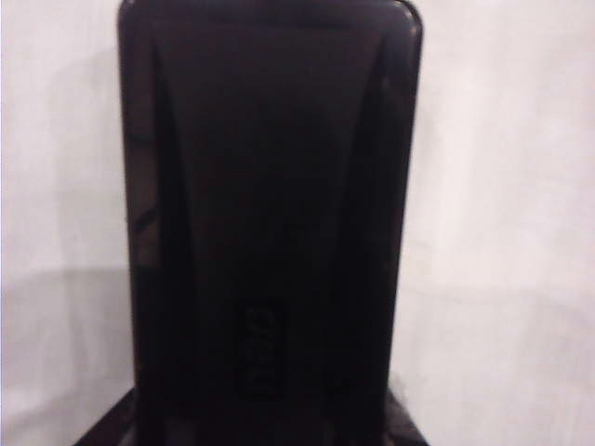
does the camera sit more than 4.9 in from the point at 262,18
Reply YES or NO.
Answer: NO
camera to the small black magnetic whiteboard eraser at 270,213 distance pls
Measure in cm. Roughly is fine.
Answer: about 8 cm
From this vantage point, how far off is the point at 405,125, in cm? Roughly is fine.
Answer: about 8 cm
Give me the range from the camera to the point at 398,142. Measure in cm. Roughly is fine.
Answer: about 8 cm
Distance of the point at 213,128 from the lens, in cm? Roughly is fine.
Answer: about 8 cm
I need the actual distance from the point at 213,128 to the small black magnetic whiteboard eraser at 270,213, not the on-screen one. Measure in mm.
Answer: about 19 mm
